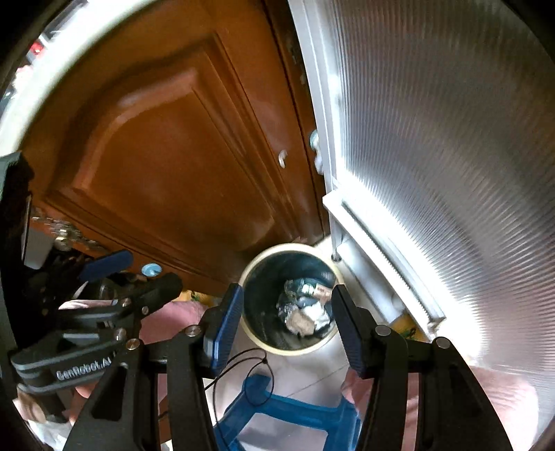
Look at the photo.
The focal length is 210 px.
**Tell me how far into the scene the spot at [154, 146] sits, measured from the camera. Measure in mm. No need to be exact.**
Estimated at 192 mm.

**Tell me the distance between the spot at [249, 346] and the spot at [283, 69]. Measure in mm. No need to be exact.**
About 665 mm apart.

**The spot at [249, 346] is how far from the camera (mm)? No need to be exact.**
About 581 mm from the camera.

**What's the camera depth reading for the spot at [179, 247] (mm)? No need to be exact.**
Roughly 346 mm.

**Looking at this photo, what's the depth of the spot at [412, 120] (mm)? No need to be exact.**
111 mm from the camera.

